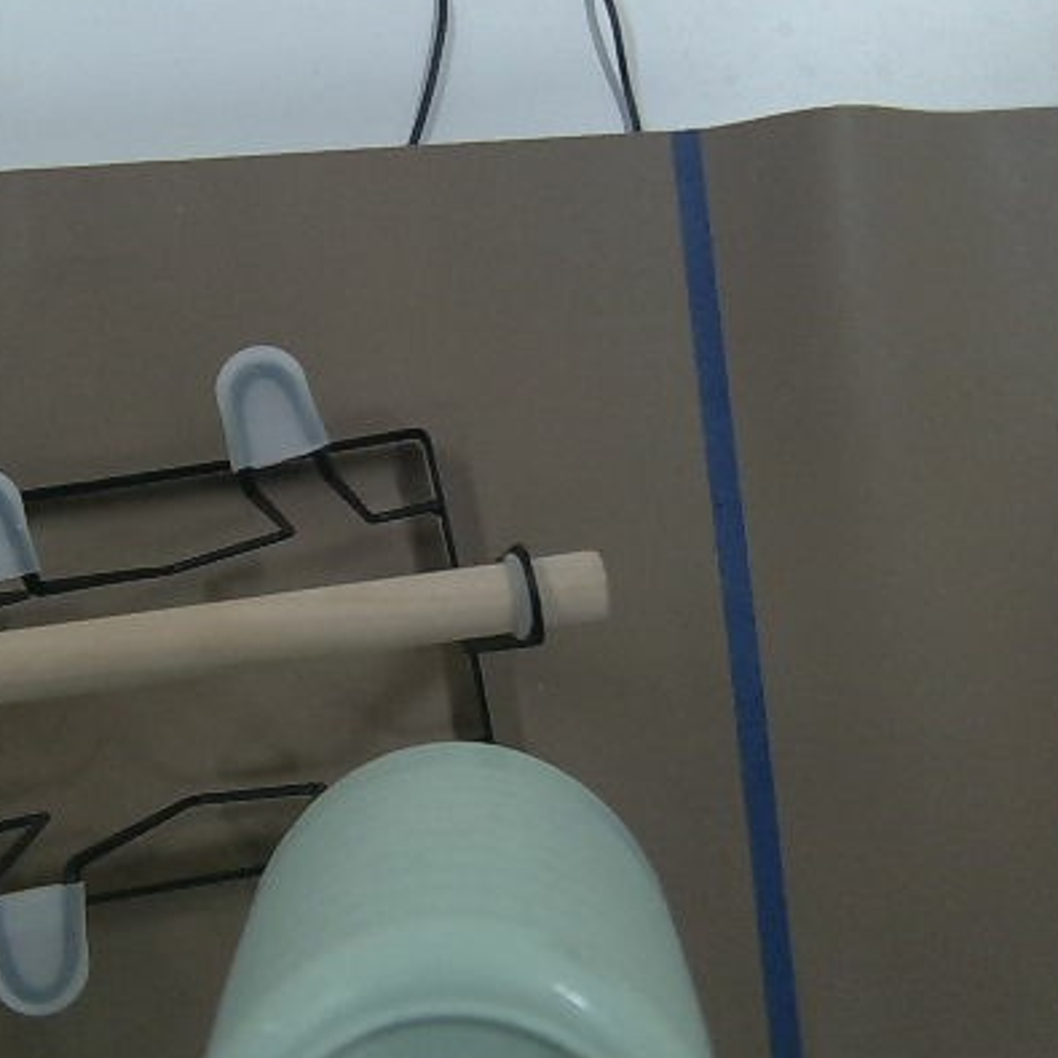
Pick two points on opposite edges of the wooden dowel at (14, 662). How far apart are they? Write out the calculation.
Real span ≈ 1.4 cm
Opposite edges: (10, 629), (20, 704)
Span in pixels = √((20 − 10)² + (704 − 629)²) = 76 px
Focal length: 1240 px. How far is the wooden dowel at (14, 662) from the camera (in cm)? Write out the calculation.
Distance = focal length × real span / span in pixels = 1240 × 1.4 / 76 = 22.8 cm
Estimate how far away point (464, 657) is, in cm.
41.3
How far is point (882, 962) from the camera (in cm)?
40.3
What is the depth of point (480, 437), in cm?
42.3
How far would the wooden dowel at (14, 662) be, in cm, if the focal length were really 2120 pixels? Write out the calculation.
Distance = focal length × real span / span in pixels = 2120 × 1.4 / 76 = 39.1 cm
